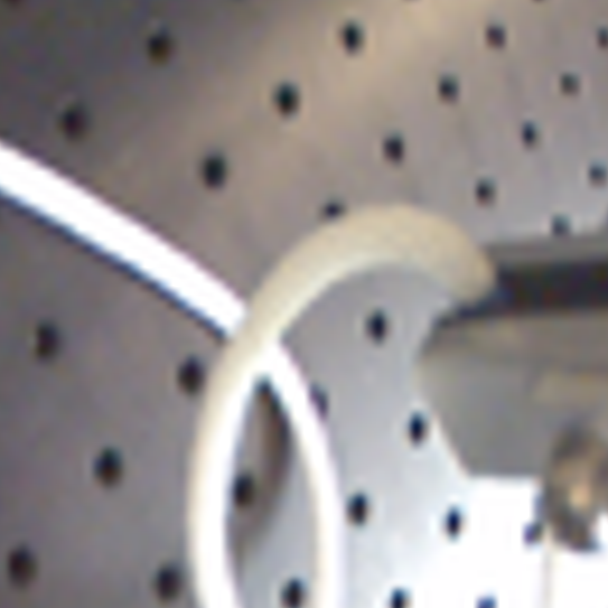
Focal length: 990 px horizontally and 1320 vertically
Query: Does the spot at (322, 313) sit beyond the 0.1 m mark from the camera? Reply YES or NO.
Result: YES
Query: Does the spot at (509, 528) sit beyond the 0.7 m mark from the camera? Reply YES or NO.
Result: NO
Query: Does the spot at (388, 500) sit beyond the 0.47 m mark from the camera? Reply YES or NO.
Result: NO
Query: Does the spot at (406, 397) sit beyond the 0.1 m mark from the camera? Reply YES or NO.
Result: YES
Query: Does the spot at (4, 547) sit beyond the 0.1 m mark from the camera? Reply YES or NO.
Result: YES
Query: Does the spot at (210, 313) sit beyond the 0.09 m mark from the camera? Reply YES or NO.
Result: YES
